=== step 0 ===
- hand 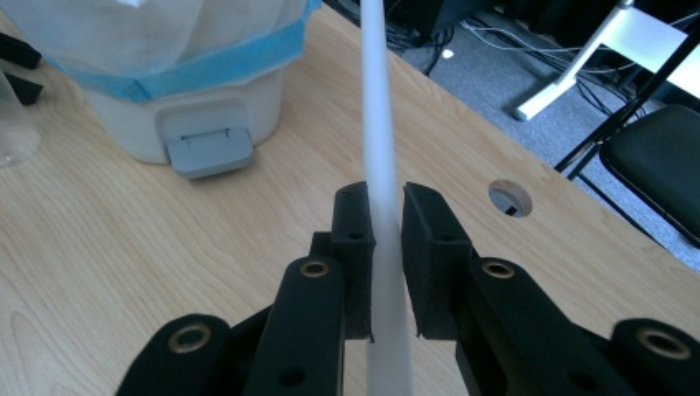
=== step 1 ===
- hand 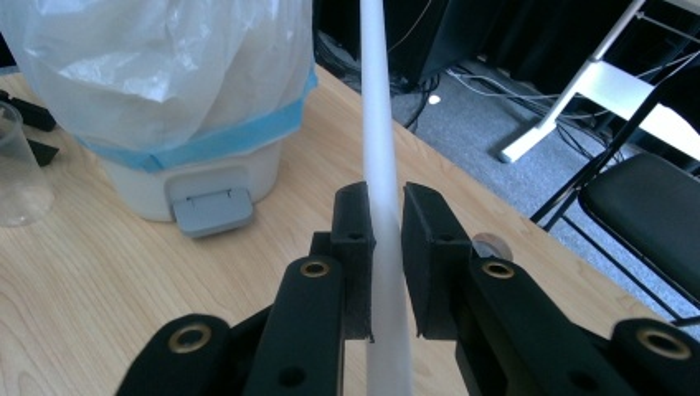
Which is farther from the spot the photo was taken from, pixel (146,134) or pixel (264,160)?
pixel (264,160)
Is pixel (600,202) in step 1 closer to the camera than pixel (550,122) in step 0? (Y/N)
Y
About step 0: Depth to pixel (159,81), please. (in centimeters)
24.2 cm
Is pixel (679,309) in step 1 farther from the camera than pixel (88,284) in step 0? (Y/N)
Y
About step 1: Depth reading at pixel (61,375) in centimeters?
25.4 cm
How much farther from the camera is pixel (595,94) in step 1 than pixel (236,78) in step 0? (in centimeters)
124.8 cm
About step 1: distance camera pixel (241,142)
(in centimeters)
29.0 cm
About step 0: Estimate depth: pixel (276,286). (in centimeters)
28.2 cm
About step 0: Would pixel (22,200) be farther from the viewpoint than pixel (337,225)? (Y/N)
Y
